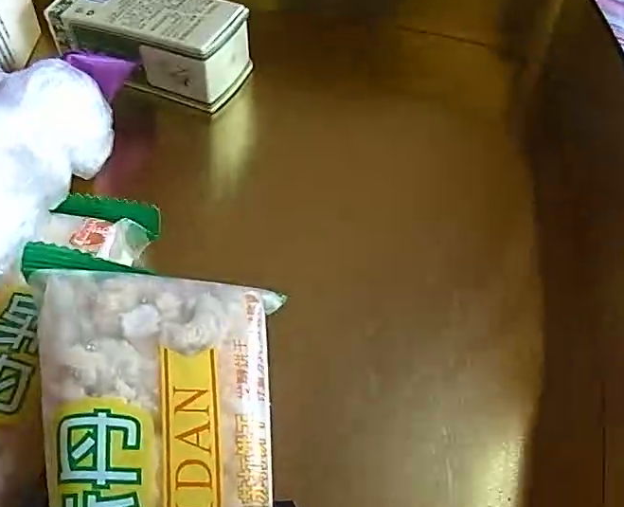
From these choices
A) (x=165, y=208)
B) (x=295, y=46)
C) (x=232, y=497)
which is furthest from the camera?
(x=295, y=46)

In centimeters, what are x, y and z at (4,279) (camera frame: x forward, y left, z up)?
(12.3, 7.2, -0.4)

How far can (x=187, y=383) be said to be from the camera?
107 millimetres

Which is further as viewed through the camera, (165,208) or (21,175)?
(165,208)

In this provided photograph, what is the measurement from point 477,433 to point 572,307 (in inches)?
2.16

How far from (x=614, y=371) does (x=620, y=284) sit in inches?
0.98

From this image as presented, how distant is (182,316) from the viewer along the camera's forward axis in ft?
0.381

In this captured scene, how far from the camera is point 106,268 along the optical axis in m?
0.129

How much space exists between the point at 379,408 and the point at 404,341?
2.1 centimetres

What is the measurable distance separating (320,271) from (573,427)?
0.087 meters

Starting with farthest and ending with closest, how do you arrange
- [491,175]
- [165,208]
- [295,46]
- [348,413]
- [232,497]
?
1. [295,46]
2. [491,175]
3. [165,208]
4. [348,413]
5. [232,497]

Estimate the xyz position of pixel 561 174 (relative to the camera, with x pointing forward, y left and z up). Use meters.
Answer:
(0.201, -0.093, 0.032)

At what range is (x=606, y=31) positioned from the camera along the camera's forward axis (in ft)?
0.569

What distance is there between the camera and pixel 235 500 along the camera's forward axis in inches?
3.91

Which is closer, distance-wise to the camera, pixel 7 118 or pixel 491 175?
pixel 7 118

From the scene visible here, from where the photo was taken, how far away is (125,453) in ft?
0.315

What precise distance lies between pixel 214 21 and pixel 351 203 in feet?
0.251

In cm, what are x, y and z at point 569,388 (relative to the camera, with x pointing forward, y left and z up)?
(15.8, -7.8, -3.5)

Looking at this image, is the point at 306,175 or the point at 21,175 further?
the point at 306,175

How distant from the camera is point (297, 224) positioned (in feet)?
0.588

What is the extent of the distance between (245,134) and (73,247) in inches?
3.24

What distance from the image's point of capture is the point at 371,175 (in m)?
0.193

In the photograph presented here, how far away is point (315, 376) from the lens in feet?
0.501
